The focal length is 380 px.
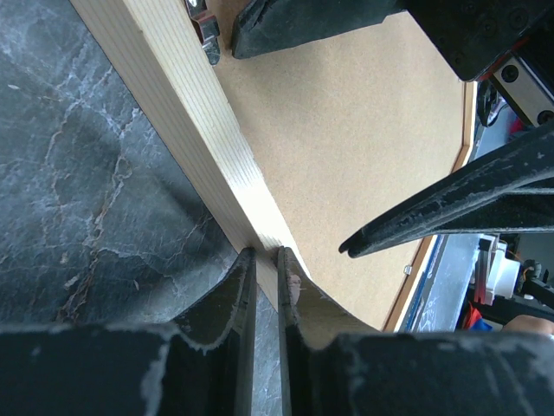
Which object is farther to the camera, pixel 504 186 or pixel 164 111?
pixel 164 111

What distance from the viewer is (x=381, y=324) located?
33.4cm

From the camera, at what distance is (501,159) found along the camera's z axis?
0.258ft

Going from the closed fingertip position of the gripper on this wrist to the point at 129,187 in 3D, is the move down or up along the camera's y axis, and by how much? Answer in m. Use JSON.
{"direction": "up", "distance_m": 0.025}

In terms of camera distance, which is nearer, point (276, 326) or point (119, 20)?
point (119, 20)

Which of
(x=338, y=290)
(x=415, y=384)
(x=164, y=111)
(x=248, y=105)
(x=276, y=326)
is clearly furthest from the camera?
(x=338, y=290)

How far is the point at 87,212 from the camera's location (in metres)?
0.101

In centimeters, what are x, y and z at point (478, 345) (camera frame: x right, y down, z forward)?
(1.8, 1.2, 3.3)

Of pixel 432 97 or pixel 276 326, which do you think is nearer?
pixel 276 326

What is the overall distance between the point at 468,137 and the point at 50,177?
45.5 centimetres

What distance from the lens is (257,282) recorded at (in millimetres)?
160

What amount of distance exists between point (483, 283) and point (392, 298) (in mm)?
930

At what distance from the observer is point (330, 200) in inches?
7.95

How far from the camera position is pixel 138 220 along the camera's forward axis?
114mm

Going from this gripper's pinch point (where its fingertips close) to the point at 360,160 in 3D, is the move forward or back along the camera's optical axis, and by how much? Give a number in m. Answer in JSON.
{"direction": "forward", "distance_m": 0.074}

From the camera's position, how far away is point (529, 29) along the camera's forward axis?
11.8 centimetres

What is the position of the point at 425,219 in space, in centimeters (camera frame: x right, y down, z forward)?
(3.3, 0.3, 8.5)

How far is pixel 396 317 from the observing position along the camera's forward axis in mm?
354

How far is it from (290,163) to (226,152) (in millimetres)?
59

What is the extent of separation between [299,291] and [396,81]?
19.5 centimetres

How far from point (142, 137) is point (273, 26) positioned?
5.2cm

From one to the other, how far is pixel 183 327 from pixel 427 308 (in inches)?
20.19

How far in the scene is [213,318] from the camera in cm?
8.0

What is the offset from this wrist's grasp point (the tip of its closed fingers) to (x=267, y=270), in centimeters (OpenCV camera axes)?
(0.1, 0.6, 0.1)

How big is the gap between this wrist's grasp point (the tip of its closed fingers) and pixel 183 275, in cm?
3.3

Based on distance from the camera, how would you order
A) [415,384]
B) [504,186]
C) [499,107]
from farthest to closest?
[499,107] > [504,186] > [415,384]

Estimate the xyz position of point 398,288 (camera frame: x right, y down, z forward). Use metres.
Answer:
(0.115, 0.076, 0.355)
